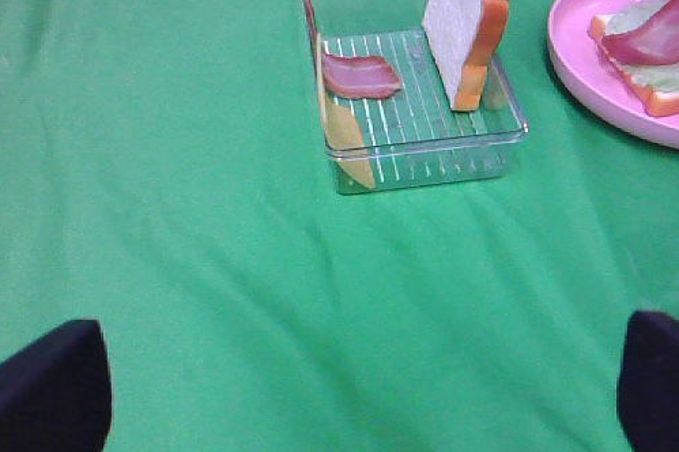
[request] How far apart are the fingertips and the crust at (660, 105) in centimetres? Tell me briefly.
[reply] Roughly 44.2 cm.
